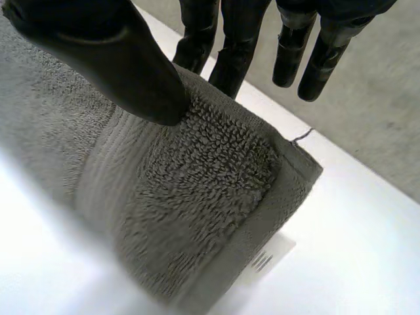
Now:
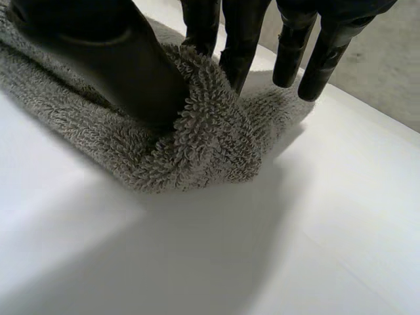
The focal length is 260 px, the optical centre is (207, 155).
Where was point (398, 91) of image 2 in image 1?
[338, 121]
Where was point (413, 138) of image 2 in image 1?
[346, 163]
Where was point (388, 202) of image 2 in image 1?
[305, 223]
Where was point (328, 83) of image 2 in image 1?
[284, 108]
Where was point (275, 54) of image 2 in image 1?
hidden
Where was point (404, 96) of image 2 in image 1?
[343, 125]
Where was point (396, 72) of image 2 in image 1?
[337, 105]
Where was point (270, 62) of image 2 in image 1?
hidden
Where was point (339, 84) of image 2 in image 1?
[293, 110]
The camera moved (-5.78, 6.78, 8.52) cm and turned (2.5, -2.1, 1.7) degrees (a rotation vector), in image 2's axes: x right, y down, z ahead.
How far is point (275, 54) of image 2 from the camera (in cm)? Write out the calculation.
Same point in image 1: hidden, so can't triangulate
Estimated depth: about 63.4 cm
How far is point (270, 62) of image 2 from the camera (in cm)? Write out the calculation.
Same point in image 1: hidden, so can't triangulate
Estimated depth: about 57.5 cm
